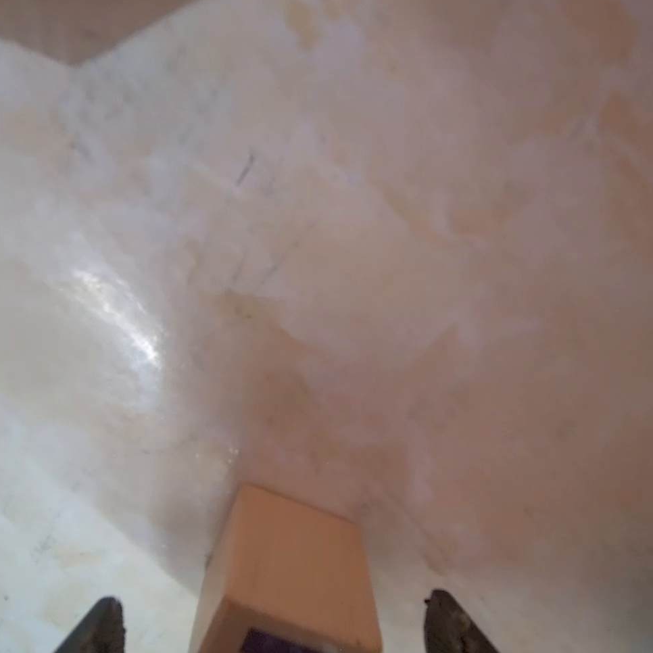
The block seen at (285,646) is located 0.7 inches from the end effector's fingertips.
